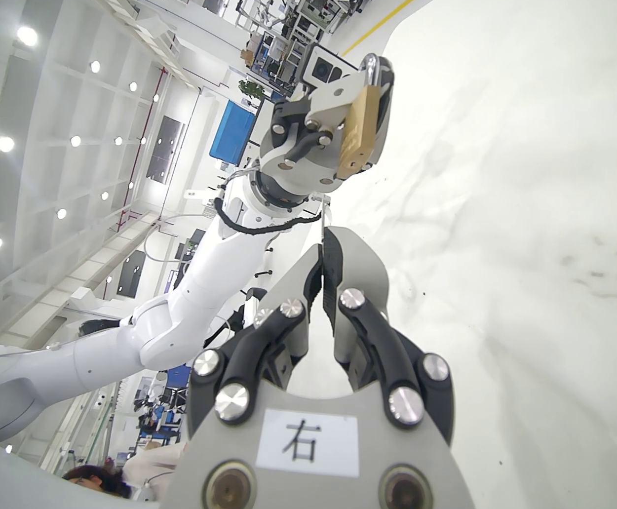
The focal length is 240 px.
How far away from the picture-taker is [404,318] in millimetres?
279

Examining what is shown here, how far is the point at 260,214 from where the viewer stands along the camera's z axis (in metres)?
0.280

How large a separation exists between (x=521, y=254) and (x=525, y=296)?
0.035 metres

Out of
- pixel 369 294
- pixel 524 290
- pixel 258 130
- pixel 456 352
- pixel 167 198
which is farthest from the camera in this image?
pixel 167 198

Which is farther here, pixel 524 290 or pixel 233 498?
pixel 524 290

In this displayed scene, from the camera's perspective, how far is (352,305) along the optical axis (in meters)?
0.083

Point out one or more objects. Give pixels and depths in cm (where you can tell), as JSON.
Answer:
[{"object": "thin key", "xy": [321, 222]}, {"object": "white tabletop", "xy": [510, 190], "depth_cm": 20.0}, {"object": "padlock", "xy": [359, 132], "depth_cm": 11.7}]

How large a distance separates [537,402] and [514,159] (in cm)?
19.9

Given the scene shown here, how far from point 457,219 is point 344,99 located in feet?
0.610

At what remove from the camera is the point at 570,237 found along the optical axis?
154 millimetres

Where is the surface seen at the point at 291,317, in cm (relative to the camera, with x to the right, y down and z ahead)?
(-0.5, 2.2, 8.4)

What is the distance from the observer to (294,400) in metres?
0.061

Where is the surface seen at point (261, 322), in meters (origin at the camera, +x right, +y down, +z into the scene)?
(-0.016, 0.024, 0.085)

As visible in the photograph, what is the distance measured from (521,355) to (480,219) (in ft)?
0.397

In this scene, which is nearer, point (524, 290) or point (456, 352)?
point (524, 290)

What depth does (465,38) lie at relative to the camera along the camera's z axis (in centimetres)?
28.3

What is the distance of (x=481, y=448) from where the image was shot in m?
0.176

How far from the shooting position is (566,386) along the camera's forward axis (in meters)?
0.139
